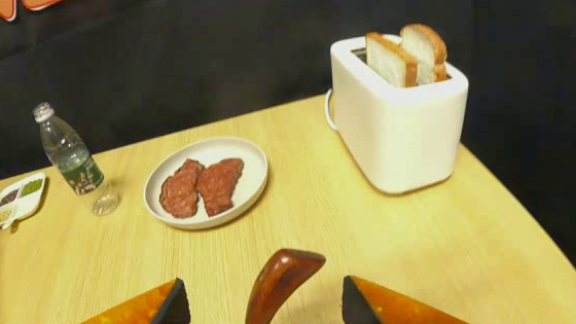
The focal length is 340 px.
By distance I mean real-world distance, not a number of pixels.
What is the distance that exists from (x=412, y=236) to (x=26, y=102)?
78.3 centimetres

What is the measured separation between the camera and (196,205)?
45.2cm

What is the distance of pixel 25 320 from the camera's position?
0.999ft

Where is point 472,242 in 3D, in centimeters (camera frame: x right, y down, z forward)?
(21.0, 10.6, 32.4)

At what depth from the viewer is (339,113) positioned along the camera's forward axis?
48.4cm

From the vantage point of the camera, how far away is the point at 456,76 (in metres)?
0.320

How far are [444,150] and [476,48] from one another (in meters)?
0.477

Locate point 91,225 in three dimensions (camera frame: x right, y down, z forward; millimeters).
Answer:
(-316, 124, 459)

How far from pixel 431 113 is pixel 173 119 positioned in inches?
20.75

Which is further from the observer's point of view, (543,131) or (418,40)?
(543,131)

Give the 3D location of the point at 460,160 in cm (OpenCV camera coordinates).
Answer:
(24.9, 0.2, 43.0)

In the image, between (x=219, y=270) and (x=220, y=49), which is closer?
(x=219, y=270)

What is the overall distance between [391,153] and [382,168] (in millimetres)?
29

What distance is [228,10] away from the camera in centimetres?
53.3

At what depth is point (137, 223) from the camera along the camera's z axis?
0.450 metres

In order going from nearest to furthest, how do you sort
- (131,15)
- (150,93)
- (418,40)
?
(418,40) < (131,15) < (150,93)

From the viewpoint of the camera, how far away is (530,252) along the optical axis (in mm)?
287

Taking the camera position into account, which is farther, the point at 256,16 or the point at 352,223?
the point at 256,16

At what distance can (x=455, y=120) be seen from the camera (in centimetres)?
33.1

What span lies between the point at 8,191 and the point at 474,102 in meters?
1.155

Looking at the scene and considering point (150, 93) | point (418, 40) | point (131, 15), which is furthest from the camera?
point (150, 93)

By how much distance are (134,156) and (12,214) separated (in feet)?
1.017

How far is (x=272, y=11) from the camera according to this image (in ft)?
1.813
